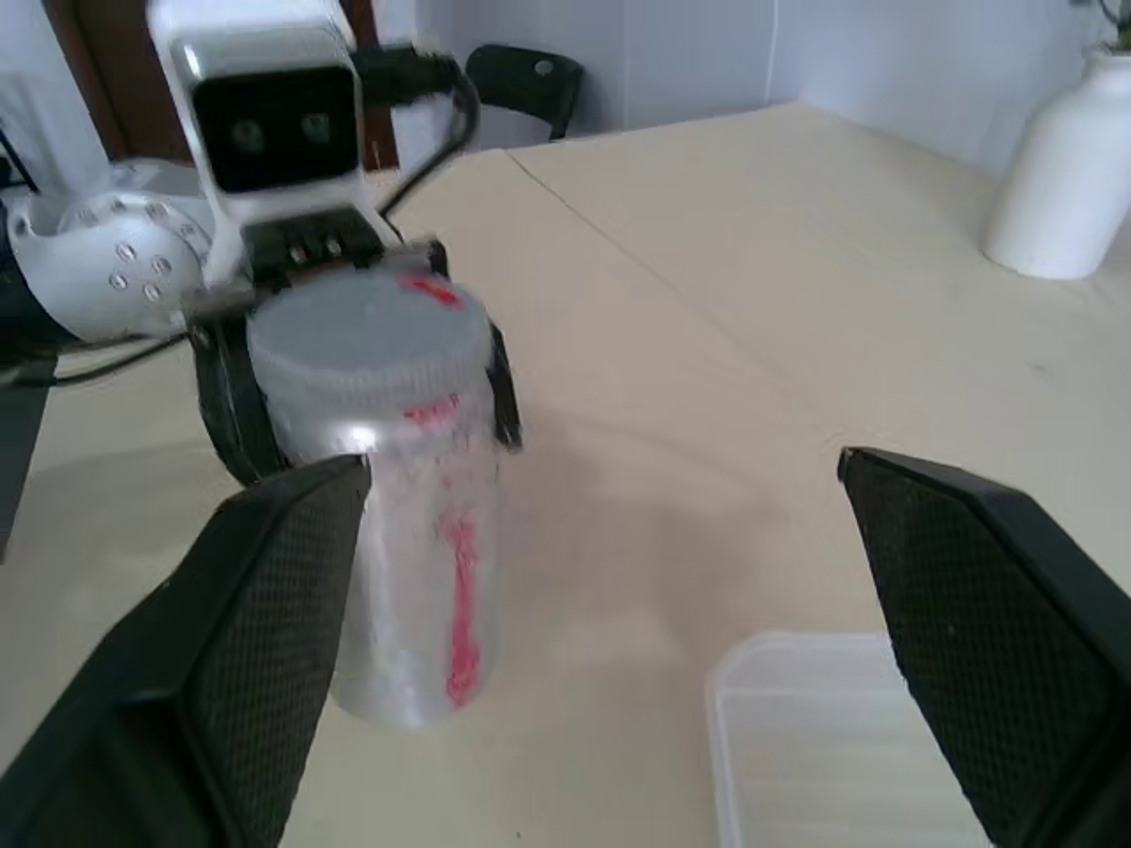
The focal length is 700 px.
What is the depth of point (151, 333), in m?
0.271
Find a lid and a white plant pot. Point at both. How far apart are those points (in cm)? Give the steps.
Lid: at (366, 340), depth ≈ 13.8 cm
White plant pot: at (1062, 207), depth ≈ 44.6 cm
Gap across the image ≈ 38.8 cm
Depth gap = 44.6 − 13.8 = 30.8 cm
Distance = √(gap across the image² + depth gap²) = √(38.8² + 30.8²) = 49.5 cm
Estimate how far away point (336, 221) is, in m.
0.202
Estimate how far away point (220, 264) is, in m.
0.217
